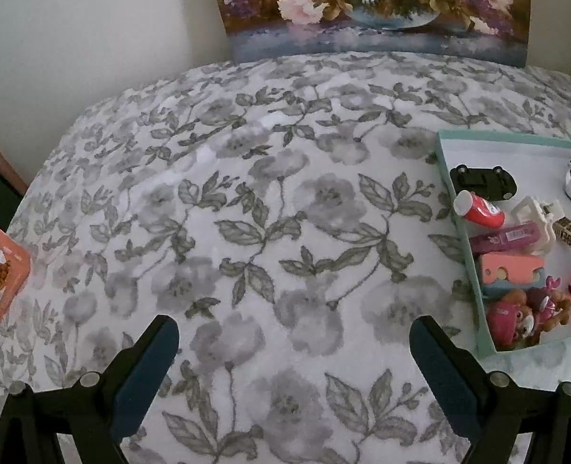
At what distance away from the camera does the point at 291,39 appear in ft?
1.503

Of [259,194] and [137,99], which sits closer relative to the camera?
[259,194]

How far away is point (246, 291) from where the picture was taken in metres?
0.256

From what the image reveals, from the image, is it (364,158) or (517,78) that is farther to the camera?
(517,78)

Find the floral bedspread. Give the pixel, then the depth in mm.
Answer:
(246, 219), 299 mm

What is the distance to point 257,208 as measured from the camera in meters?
0.303

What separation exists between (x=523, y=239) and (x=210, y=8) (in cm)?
66.3

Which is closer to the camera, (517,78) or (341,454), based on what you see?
(341,454)

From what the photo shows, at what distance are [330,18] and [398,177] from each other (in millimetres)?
349

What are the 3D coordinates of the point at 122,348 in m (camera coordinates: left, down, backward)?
(0.168, 0.118, -0.249)

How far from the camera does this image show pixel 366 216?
0.888ft

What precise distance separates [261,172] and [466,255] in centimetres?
23.3

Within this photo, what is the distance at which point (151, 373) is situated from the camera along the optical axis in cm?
8.3

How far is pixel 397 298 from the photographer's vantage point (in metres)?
0.224

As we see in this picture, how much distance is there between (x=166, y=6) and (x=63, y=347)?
0.664m

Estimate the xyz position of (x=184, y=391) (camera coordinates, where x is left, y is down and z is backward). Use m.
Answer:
(0.088, 0.138, -0.216)

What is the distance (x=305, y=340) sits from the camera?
22.2 cm

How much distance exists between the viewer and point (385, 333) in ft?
0.694
